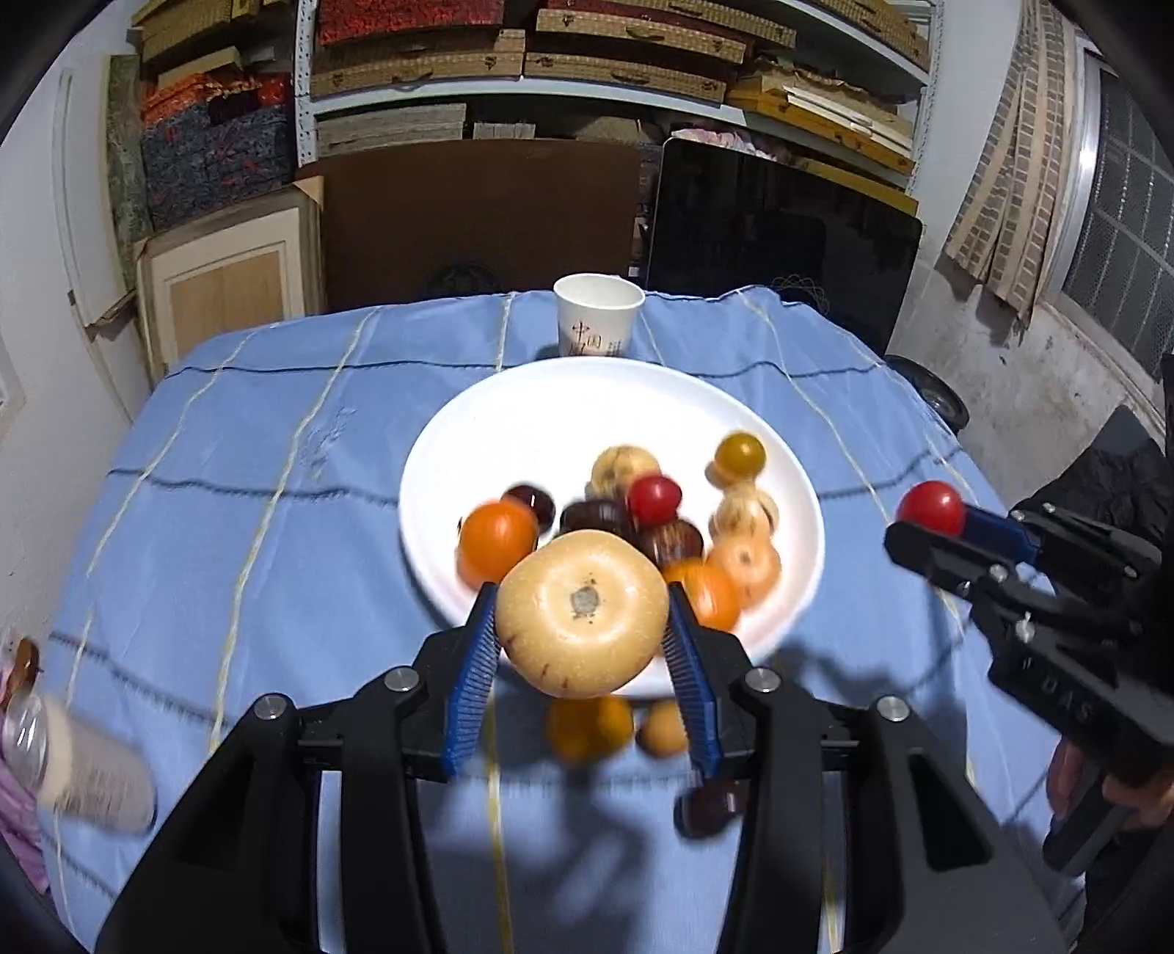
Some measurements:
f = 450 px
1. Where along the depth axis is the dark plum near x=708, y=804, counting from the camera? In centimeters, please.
14.9 centimeters
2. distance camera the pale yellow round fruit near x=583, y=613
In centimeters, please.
9.6 centimeters
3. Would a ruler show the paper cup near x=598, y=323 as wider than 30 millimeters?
yes
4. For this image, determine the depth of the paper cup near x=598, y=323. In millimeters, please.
325 millimeters
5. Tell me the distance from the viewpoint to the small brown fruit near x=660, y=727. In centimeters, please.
17.7 centimeters
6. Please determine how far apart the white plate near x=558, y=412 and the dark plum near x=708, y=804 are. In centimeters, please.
27.2 centimeters
